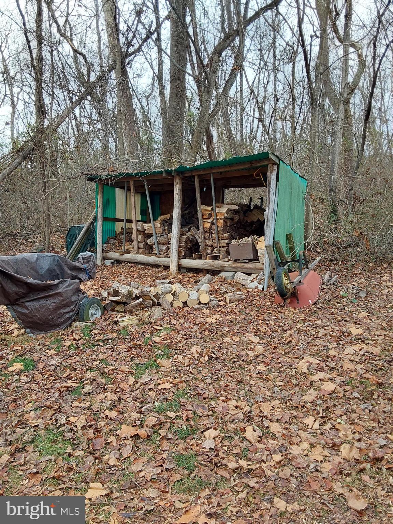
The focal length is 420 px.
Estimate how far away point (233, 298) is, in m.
5.38
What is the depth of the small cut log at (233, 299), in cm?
545.0
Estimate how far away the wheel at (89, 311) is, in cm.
540.0
